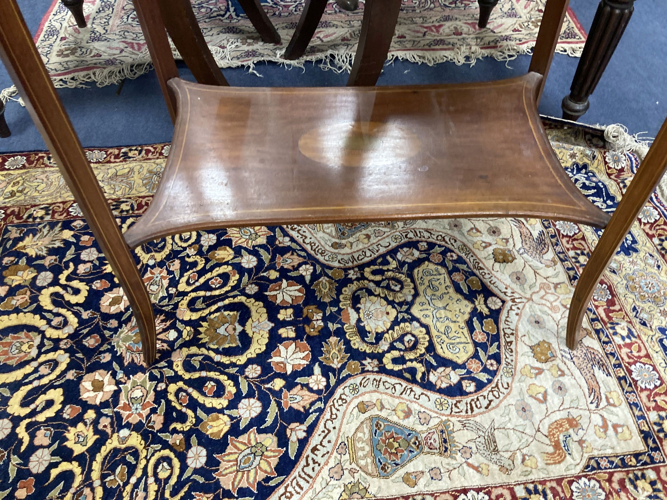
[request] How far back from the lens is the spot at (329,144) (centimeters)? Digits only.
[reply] 79.0
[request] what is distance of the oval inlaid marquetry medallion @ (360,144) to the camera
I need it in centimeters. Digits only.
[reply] 79.0
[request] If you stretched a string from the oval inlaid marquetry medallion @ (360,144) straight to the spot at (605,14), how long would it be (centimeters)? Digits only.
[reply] 48.5
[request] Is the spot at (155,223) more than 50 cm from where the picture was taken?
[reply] yes
